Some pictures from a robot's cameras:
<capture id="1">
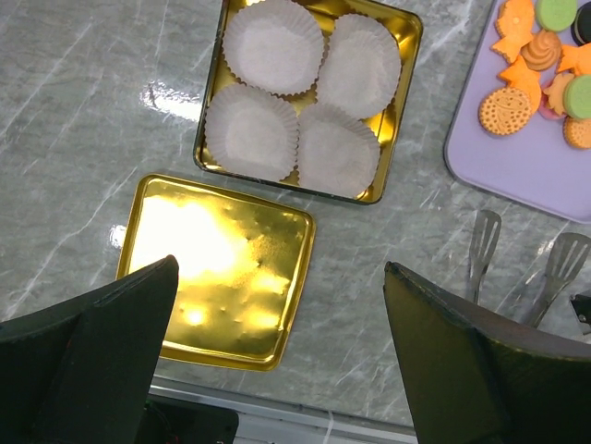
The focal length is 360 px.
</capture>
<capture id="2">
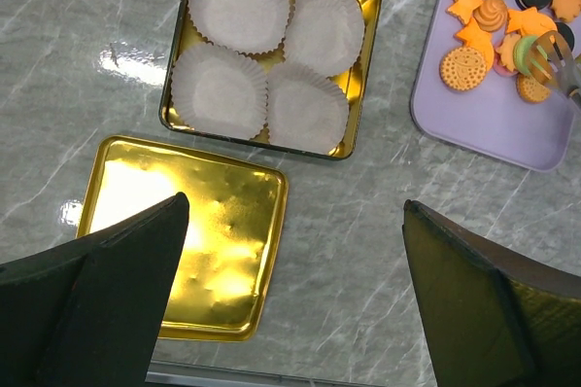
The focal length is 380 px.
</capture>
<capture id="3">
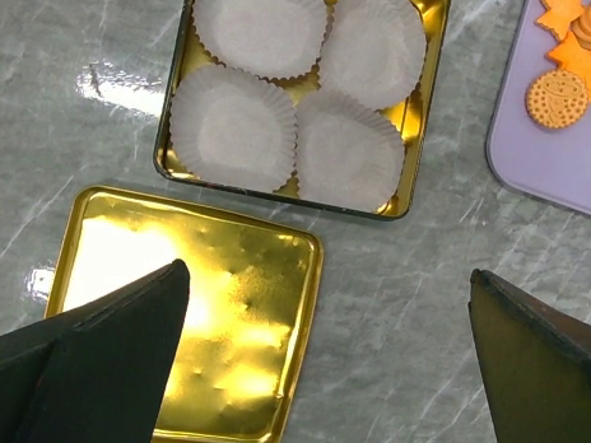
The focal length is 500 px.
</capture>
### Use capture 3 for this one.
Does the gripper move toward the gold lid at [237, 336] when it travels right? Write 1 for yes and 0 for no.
0

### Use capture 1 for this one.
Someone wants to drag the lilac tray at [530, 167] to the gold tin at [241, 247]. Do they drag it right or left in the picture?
left

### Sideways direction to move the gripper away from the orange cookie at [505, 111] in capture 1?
left

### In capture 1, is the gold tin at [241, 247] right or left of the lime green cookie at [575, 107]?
left

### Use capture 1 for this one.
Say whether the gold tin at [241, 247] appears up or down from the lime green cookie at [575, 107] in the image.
down

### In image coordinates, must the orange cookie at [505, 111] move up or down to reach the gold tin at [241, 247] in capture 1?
down

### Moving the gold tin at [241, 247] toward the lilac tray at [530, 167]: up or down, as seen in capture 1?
up

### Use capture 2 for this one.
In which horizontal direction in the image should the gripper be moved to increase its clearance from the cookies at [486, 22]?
left

